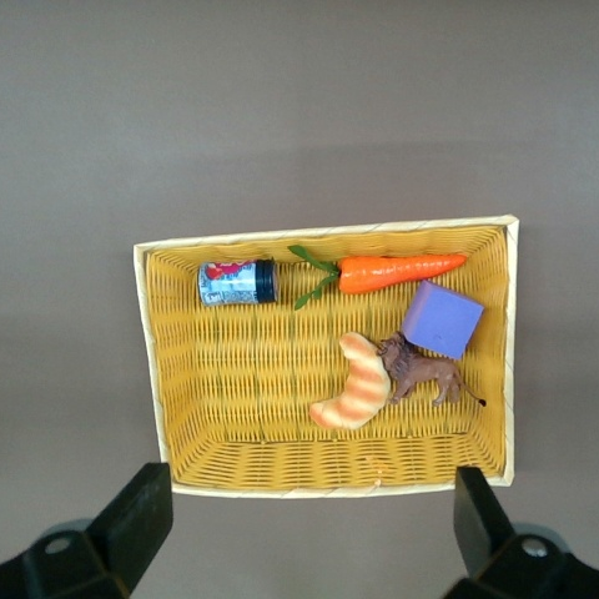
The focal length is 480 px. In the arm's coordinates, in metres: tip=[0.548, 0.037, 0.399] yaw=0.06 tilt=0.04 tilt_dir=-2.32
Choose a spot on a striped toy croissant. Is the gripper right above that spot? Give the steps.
Striped toy croissant: at (367, 387)
Spot straight below the gripper: (347, 303)
Error right in the picture ≈ 0.023 m
Error up in the picture ≈ -0.091 m
Picture right, in the arm's axes = (cos(yaw), sin(yaw)) = (cos(0.06), sin(0.06)) = (0.998, 0.060)
Picture up, in the arm's axes = (-sin(yaw), cos(yaw)) = (-0.060, 0.998)
Move = error right × picture right + error up × picture up = 0.023 × (0.998, 0.060) + (-0.091) × (-0.060, 0.998) = (0.028, -0.089) m
New position = tip + move = (0.548, 0.037) + (0.028, -0.089) = (0.576, -0.052) m
Distance to move = √(0.028² + (-0.089)²) = 0.093 m
Lined up (within 0.02 m)? 0.093 ≥ 0.02, so no
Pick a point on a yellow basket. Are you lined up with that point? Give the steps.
Yellow basket: at (237, 371)
Spot straight below the gripper: (347, 303)
Error right in the picture ≈ -0.131 m
Error up in the picture ≈ -0.080 m
Picture right, in the arm's axes = (cos(yaw), sin(yaw)) = (cos(0.06), sin(0.06)) = (0.998, 0.060)
Picture up, in the arm's axes = (-sin(yaw), cos(yaw)) = (-0.060, 0.998)
Move = error right × picture right + error up × picture up = -0.131 × (0.998, 0.060) + (-0.080) × (-0.060, 0.998) = (-0.126, -0.088) m
New position = tip + move = (0.548, 0.037) + (-0.126, -0.088) = (0.422, -0.051) m
Distance to move = √((-0.126)² + (-0.088)²) = 0.154 m
Lined up (within 0.02 m)? 0.154 ≥ 0.02, so no
